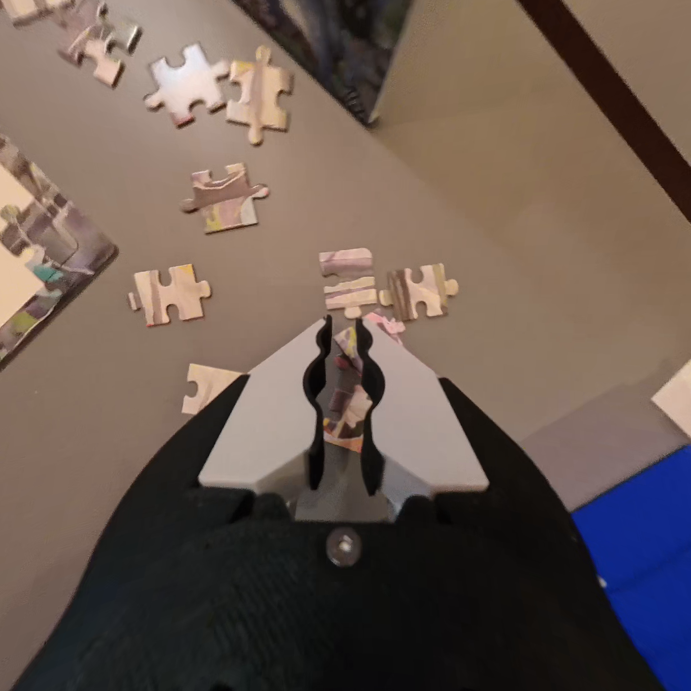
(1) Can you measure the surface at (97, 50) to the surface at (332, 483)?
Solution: Roughly 28.0cm in a straight line.
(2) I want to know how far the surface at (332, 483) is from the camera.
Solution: I'd say 18.8cm.
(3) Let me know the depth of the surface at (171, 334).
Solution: The surface at (171, 334) sits about 17.4cm away.
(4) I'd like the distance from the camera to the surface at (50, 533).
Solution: About 18.1cm from the camera.
